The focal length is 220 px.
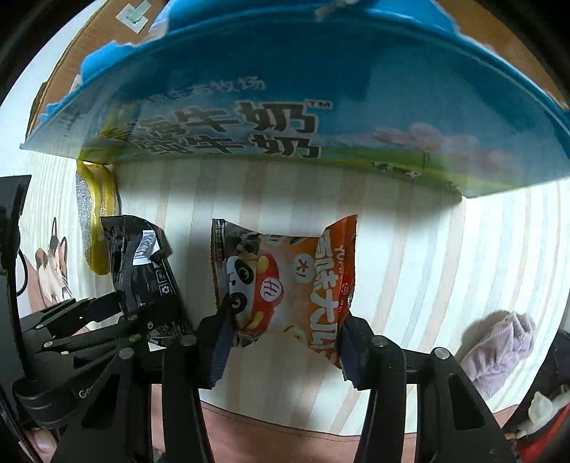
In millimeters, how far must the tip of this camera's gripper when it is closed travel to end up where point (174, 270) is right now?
83

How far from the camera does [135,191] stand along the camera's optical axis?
0.484ft

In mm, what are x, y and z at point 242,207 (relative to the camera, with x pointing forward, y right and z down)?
(130, -25, -21)

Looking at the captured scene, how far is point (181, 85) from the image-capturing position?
4.9 cm

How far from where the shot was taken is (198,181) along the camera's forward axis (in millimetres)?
135

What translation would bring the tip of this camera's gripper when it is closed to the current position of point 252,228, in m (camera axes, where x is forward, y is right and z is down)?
(0.001, -0.020, -0.044)

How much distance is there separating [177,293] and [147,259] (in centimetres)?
3.2

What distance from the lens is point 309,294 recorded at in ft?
0.32

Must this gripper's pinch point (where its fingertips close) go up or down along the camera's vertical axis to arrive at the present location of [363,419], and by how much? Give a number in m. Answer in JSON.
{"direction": "down", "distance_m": 0.106}

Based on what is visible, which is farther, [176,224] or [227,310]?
[176,224]

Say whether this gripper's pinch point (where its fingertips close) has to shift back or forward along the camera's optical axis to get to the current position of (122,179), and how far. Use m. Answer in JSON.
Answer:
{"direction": "forward", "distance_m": 0.021}

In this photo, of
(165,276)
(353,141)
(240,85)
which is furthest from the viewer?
(165,276)

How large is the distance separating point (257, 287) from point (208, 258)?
5.2cm

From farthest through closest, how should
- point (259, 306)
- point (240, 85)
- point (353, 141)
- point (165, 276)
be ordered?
point (165, 276), point (259, 306), point (353, 141), point (240, 85)

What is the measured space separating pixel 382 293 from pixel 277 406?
4.69 inches

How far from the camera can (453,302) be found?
0.355ft

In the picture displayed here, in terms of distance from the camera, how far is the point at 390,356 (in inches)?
2.56

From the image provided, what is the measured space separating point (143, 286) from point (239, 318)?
7.6 cm

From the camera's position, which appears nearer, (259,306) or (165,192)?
(259,306)

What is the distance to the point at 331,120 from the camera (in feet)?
0.22

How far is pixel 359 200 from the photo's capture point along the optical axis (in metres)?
0.12

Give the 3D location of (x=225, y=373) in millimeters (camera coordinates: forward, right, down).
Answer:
(143, -45, 101)

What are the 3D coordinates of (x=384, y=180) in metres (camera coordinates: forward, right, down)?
(0.113, 0.058, -0.035)

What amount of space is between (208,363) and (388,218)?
0.11 meters

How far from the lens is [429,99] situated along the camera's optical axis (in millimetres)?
39

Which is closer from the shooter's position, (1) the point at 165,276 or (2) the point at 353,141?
(2) the point at 353,141

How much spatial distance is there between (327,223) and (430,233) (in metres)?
0.06
